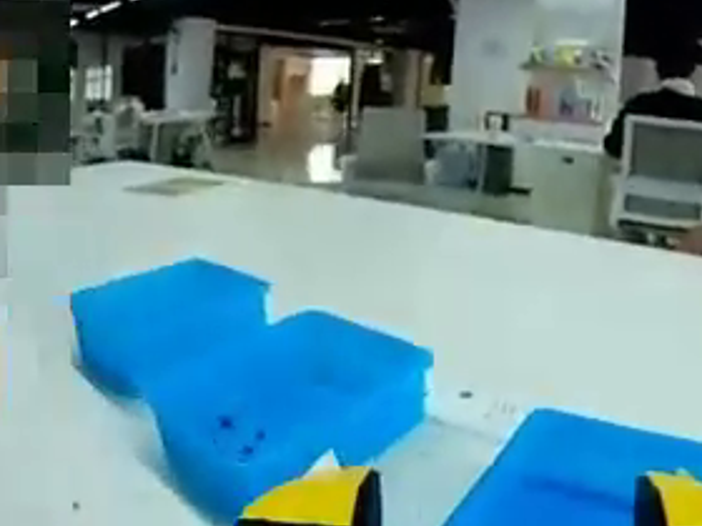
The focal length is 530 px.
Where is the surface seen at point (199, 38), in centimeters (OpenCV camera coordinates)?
(-165.4, -217.4, 492.0)

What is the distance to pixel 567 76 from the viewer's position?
346.9 centimetres

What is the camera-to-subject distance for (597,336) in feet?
1.615

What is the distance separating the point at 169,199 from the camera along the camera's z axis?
1.154 meters

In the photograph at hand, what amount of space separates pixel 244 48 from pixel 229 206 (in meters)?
4.290

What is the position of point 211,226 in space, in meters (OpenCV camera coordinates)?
(-0.251, -0.060, 0.927)

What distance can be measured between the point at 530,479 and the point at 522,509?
20mm

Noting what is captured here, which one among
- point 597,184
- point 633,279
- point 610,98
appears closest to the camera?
point 633,279

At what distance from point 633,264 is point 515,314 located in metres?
0.299

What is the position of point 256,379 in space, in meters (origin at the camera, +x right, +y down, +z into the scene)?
(-0.072, 0.084, 0.383)

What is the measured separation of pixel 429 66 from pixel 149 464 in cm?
480.6

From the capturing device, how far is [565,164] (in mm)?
2836

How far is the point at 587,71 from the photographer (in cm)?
337.1

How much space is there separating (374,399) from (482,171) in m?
4.053

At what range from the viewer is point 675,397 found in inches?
14.56

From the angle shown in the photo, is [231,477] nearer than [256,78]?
Yes

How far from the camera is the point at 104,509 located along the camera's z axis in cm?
27.3

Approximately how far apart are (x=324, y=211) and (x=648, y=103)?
1.855m

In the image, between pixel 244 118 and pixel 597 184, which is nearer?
pixel 597 184

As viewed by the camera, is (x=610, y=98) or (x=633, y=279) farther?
(x=610, y=98)

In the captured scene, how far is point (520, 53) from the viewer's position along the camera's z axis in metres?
4.235

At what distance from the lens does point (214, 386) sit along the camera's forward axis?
0.357 m

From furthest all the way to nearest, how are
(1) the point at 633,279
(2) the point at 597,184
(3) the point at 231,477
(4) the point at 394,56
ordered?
(4) the point at 394,56
(2) the point at 597,184
(1) the point at 633,279
(3) the point at 231,477
